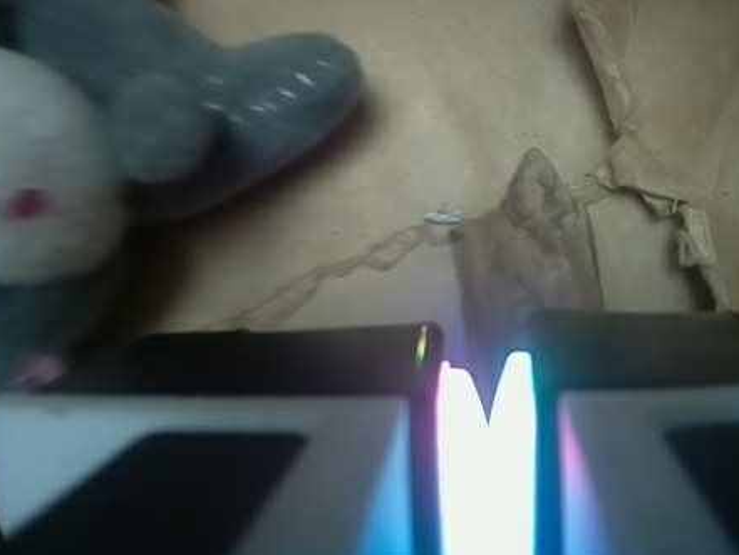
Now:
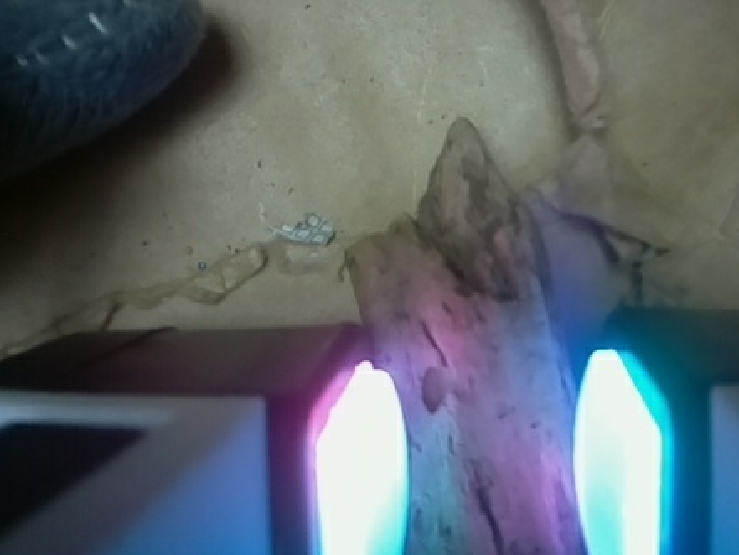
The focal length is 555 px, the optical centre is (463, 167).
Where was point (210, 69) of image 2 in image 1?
[367, 112]
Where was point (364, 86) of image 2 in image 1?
[471, 116]
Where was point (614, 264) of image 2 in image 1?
[652, 216]
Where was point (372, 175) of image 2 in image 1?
[483, 175]
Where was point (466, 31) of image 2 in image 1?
[534, 76]
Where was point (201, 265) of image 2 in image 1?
[376, 244]
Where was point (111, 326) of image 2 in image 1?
[318, 293]
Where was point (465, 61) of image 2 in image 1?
[535, 95]
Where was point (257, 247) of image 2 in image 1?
[413, 228]
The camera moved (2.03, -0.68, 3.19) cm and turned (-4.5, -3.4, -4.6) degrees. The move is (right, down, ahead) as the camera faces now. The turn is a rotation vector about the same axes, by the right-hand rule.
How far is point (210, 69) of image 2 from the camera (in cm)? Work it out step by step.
In image 1: (367, 112)
Lens distortion: small
Corrected for the turn = (367, 112) rotated by (4.5, 3.4, 4.6) degrees = (406, 62)
Shift in x = 406 - 210 = 196 px
Pixels from centre = 406 - 463 = -57 px
Depth = (focal length · move right - pixels from centre · move ahead) / shift = (555 · 2.03 - (-57) · 3.19) / 196 = (1126.65 - (-181.83)) / 196 = 1308.48 / 196 = 6.7 cm
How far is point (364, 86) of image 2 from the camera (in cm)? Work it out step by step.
In image 1: (471, 116)
Lens distortion: small
Corrected for the turn = (471, 116) rotated by (4.5, 3.4, 4.6) degrees = (510, 74)
Shift in x = 510 - 364 = 146 px
Pixels from centre = 510 - 463 = 47 px
Depth = (focal length · move right - pixels from centre · move ahead) / shift = (555 · 2.03 - 47 · 3.19) / 146 = (1126.65 - 149.93) / 146 = 976.72 / 146 = 6.7 cm
